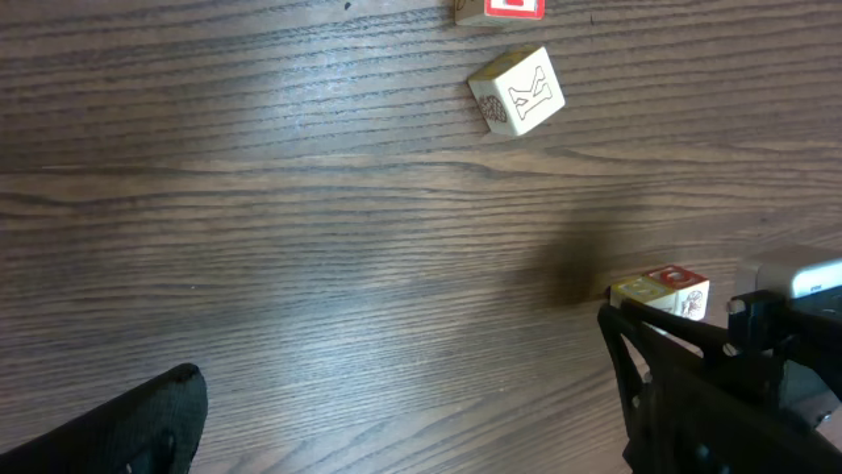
Along the camera's viewing axis, the pale block seen at (688, 283) is 11.3 inches out.
To fit around the small cube seen at (516, 87), the fingers should spread 1.5 inches.
